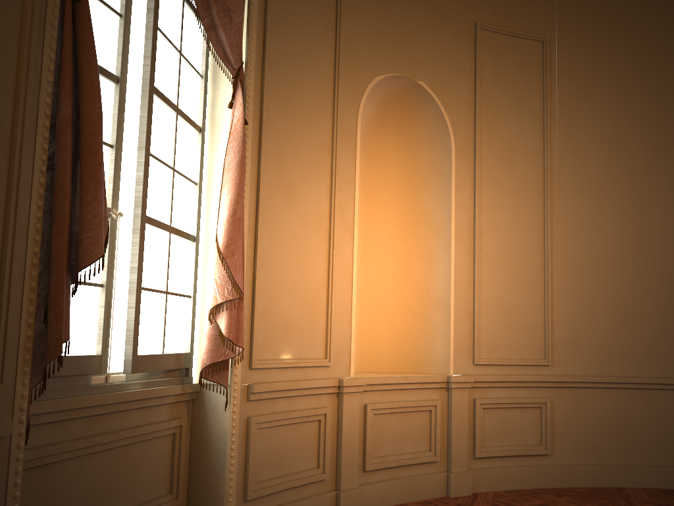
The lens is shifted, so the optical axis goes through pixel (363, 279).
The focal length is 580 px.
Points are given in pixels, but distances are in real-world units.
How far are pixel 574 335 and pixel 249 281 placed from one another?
9.54 ft

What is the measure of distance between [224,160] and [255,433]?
1543mm

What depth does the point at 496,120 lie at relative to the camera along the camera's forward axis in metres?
4.85

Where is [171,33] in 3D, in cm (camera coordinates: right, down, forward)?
(-97, -124, 294)

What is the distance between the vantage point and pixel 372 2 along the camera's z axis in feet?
14.0

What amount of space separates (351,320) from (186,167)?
149cm

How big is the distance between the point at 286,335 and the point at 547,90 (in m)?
3.19

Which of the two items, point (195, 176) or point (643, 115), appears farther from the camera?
point (643, 115)

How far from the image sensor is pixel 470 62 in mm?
4794

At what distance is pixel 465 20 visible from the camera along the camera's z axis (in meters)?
4.81

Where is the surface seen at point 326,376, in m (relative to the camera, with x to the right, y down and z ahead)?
(-0.24, 0.62, 3.77)

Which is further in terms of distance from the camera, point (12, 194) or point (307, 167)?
point (307, 167)

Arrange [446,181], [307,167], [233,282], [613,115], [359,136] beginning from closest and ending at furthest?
[233,282] → [307,167] → [359,136] → [446,181] → [613,115]

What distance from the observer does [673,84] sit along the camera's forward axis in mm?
5084

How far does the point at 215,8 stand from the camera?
3.01 metres

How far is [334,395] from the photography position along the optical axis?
12.5 ft

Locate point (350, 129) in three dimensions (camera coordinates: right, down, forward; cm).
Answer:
(-9, -104, 405)

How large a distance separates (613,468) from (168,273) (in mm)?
3846

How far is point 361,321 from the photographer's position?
4601 millimetres

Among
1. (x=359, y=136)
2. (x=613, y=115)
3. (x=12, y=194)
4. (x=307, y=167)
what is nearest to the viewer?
(x=12, y=194)

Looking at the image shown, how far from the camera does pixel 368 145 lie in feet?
15.6

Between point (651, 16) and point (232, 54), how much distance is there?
3.98 m

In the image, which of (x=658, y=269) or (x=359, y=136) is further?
(x=658, y=269)
